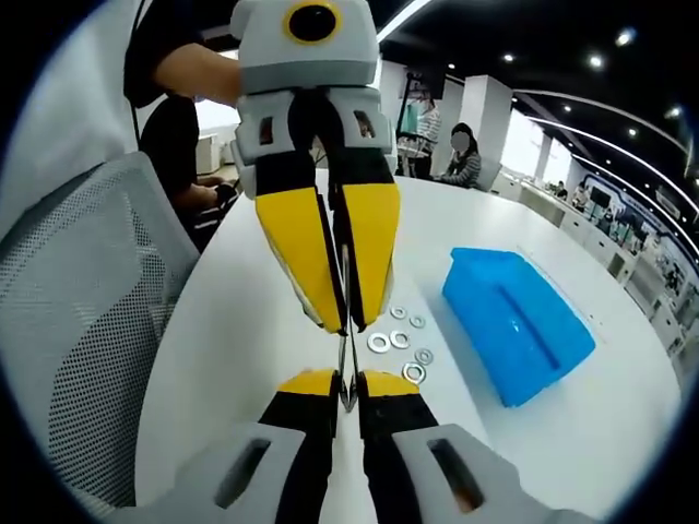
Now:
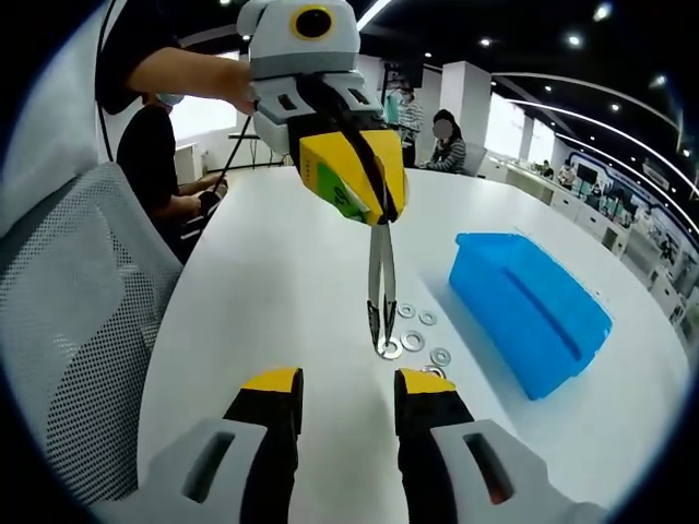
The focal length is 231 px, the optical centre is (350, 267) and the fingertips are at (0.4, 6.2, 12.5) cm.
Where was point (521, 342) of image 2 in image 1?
[500, 351]
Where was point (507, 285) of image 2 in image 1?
[497, 299]
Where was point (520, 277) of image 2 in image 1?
[511, 293]
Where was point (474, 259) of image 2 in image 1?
[467, 273]
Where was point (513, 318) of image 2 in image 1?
[495, 329]
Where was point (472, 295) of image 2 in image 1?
[462, 306]
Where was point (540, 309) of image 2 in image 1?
[526, 325]
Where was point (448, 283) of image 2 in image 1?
[441, 292]
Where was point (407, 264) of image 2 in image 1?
[406, 271]
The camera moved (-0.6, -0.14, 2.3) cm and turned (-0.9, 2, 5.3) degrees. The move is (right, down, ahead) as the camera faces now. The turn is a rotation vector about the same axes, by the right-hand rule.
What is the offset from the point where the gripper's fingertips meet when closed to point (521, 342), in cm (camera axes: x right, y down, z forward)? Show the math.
Same point in image 1: (500, 351)
Lens distortion: too large to triangulate
Depth by eye ≈ 13.2 cm
Right of the camera ≈ 12.9 cm
Down from the camera ≈ 5.7 cm
From the fingertips = (right, down, depth) - fingertips = (12.9, 5.7, 13.2) - (0.4, 6.2, 12.5) = (12.5, -0.5, 0.7) cm
Would closing now pinch that exact spot? no
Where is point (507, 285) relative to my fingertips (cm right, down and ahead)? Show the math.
Same point in image 1: (497, 299)
Lens distortion: too large to triangulate
Depth by eye ≈ 14.8 cm
Right of the camera ≈ 12.1 cm
Down from the camera ≈ 1.4 cm
From the fingertips = (right, down, depth) - fingertips = (12.1, 1.4, 14.8) - (0.4, 6.2, 12.5) = (11.7, -4.8, 2.3) cm
Would closing now pinch that exact spot? no
